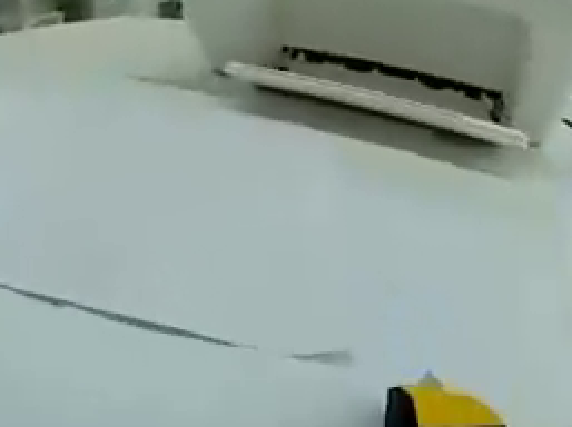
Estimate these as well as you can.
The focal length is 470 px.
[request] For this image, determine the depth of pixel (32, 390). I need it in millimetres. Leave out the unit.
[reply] 113
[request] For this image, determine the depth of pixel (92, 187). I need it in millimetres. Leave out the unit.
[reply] 227
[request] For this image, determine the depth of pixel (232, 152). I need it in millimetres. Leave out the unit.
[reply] 296
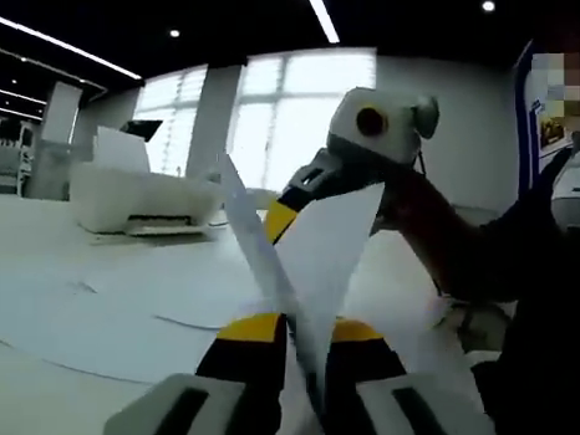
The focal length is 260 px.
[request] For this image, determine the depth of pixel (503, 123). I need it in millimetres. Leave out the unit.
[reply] 1959
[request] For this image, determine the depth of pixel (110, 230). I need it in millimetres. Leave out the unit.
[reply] 483
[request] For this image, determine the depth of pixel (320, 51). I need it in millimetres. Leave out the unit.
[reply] 2696
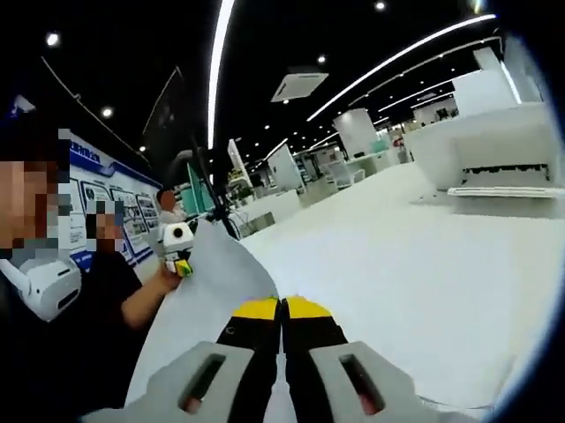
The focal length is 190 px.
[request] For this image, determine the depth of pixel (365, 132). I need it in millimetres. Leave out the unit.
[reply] 4944
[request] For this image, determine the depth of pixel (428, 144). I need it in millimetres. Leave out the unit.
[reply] 255
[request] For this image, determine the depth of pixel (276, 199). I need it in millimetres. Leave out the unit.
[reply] 2132
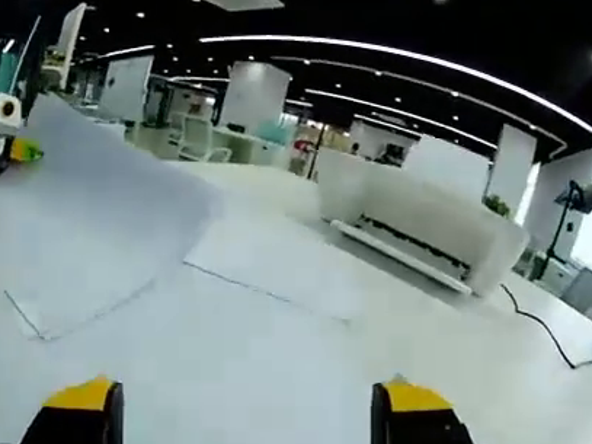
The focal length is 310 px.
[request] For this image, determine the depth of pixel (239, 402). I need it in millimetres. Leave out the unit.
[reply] 156
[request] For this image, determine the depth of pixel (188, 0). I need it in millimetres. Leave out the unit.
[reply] 3423
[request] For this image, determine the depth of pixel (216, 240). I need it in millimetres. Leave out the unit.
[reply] 380
